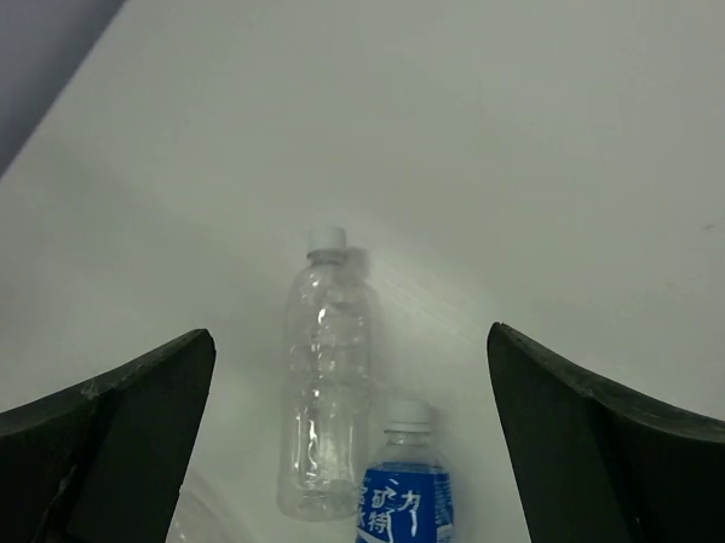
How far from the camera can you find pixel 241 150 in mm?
468

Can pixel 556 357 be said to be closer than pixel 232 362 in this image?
Yes

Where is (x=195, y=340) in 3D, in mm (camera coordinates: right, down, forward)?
(-46, 19, 132)

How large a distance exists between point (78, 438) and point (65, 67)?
0.648 meters

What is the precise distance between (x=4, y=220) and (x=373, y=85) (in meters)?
0.435

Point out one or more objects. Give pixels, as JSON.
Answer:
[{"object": "clear bottle", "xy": [326, 392]}]

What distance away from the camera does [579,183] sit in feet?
1.225

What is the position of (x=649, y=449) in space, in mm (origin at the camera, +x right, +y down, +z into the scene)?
(39, 24, 64)

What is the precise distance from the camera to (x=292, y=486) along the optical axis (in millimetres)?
375

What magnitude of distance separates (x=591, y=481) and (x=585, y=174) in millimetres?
342

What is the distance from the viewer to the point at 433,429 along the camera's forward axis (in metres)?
0.357

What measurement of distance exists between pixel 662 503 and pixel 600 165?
363mm

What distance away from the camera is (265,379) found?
1.320 feet

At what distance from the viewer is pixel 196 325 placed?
0.433 meters

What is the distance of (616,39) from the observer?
1.299ft

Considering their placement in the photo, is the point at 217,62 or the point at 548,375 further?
the point at 217,62

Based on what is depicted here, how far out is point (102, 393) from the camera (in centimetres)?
9.1

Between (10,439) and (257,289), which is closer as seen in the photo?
(10,439)
